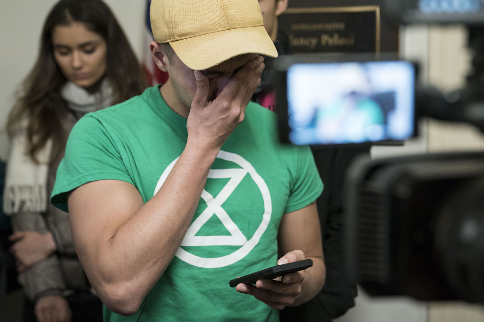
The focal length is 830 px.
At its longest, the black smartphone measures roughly 0.14 meters.
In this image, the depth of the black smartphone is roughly 1.33 meters.
